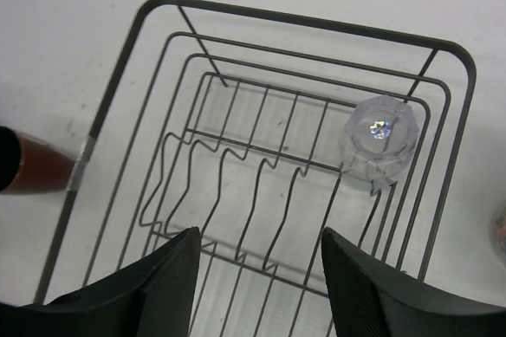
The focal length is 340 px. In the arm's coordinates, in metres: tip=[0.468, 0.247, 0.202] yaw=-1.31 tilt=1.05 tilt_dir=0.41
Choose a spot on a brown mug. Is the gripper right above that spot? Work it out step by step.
Brown mug: pixel (5, 175)
Going straight down, the gripper lands at: (308, 232)
Offset right in the picture ≈ -0.308 m
Offset up in the picture ≈ 0.059 m
Picture right, in the arm's axes = (cos(yaw), sin(yaw)) = (cos(-1.31), sin(-1.31)) = (0.258, -0.966)
Picture up, in the arm's axes = (-sin(yaw), cos(yaw)) = (0.966, 0.258)
Move = offset right * picture right + offset up * picture up = -0.308 * (0.258, -0.966) + 0.059 * (0.966, 0.258) = (-0.022, 0.313) m
New position = tip + move = (0.468, 0.247) + (-0.022, 0.313) = (0.446, 0.560) m
Distance to move = sqrt((-0.022)^2 + 0.313^2) = 0.314 m
Lined up (within 0.02 m)? 0.314 >= 0.02, so no
